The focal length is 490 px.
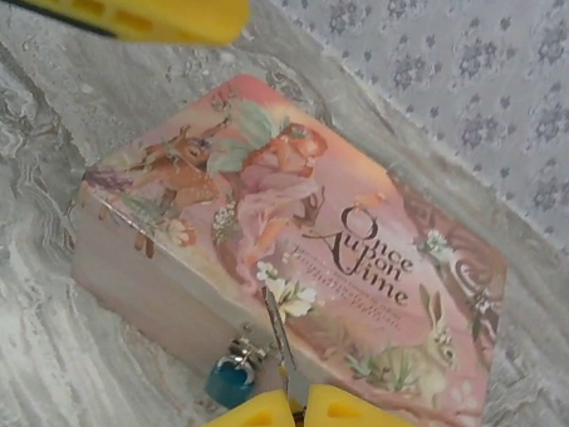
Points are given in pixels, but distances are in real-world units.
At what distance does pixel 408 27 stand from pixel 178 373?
1.649 feet

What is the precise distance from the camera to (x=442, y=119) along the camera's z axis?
24.67 inches

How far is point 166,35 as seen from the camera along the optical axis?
13.8 centimetres

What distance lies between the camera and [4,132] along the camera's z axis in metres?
0.351

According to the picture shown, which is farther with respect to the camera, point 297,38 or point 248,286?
point 297,38

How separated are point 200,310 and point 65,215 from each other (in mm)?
139

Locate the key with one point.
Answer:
(278,330)

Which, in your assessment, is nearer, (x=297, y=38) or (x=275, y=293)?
(x=275, y=293)

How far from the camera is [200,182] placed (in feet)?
0.917

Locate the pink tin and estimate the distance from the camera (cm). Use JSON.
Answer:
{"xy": [202, 199], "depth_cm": 27.2}

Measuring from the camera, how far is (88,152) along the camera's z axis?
372mm

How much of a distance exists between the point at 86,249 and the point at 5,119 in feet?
0.505

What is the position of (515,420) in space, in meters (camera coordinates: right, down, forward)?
(0.183, 0.164, 0.377)

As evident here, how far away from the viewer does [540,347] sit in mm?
448

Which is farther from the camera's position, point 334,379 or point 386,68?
point 386,68

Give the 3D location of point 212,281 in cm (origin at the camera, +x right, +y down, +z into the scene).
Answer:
(-3.5, 3.4, 24.0)

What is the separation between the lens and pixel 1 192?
32.1 cm

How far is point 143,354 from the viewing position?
291 mm

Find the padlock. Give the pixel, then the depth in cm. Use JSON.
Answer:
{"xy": [227, 378], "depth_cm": 26.0}

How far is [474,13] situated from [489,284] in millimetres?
366

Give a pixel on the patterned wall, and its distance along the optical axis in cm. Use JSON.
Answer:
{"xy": [541, 67], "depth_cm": 53.9}
